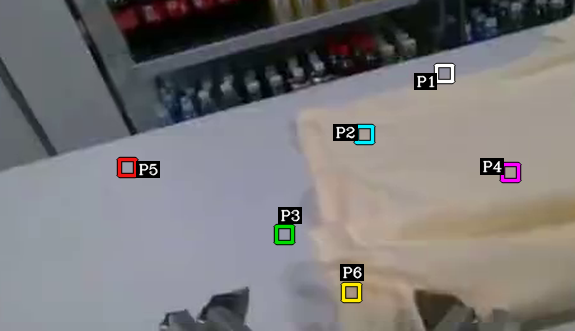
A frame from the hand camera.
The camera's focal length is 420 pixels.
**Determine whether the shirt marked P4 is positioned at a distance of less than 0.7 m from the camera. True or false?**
True

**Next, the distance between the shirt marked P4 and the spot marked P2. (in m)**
0.149 m

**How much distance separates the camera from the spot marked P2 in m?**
0.423 m

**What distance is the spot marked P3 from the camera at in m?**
0.317 m

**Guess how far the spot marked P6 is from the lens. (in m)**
0.247 m

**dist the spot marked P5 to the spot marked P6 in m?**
0.336 m

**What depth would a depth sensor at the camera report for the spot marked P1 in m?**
0.501 m

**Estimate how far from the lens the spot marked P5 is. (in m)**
0.490 m

